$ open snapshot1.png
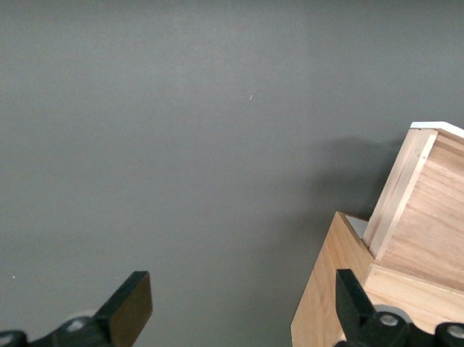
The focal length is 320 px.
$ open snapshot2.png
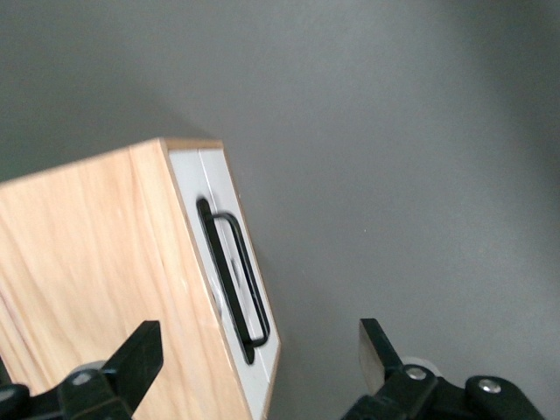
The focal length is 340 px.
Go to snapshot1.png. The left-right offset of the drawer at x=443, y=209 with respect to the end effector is 10.4 inches right.
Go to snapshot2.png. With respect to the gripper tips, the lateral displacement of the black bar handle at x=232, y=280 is 1.9 inches left.
